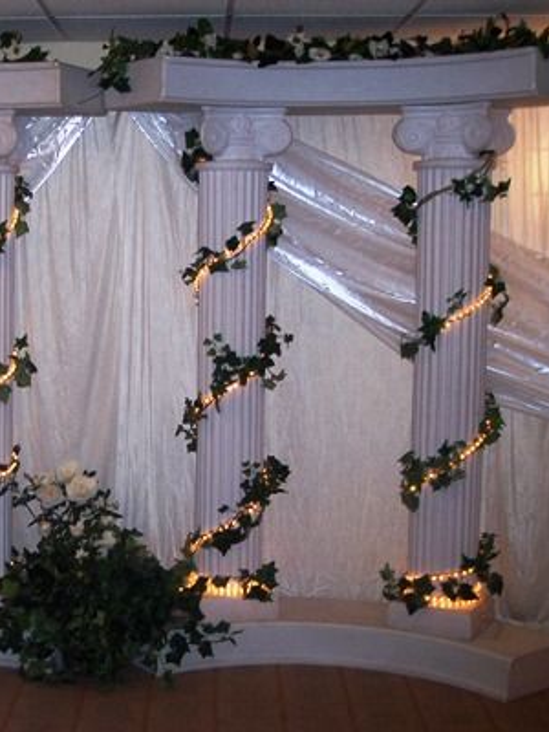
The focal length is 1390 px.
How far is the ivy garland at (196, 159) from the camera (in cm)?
584.0
